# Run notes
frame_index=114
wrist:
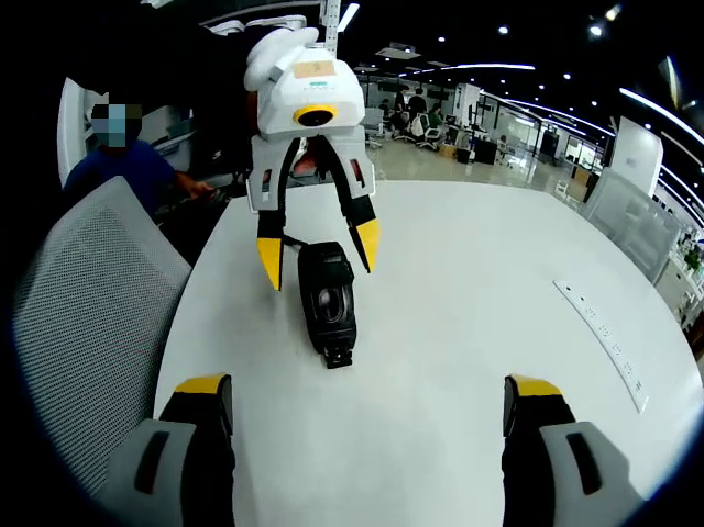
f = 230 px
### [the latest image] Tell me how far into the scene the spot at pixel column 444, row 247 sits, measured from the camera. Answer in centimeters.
35.6 centimeters

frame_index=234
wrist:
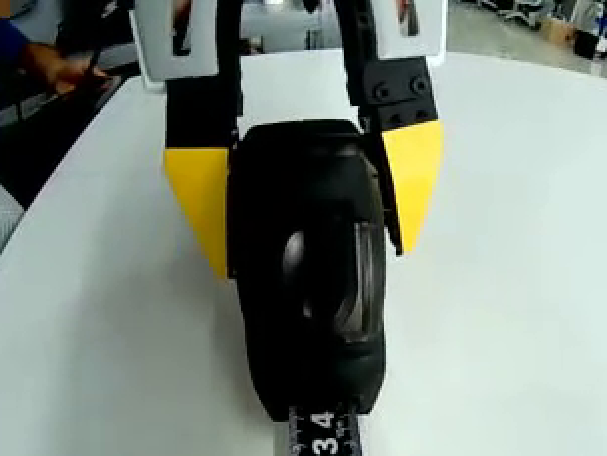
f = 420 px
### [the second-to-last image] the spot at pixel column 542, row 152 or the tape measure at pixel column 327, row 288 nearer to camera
the tape measure at pixel column 327, row 288

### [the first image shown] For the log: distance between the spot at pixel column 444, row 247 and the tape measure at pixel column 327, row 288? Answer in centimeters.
24.0 centimeters

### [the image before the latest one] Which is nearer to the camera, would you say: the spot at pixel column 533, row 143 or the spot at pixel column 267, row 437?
the spot at pixel column 267, row 437

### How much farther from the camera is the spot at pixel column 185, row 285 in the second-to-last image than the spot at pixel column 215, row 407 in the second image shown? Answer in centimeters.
14.0 centimeters

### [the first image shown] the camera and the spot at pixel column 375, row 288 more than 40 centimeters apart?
no

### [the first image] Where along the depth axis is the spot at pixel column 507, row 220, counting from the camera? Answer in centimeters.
45.9 centimeters

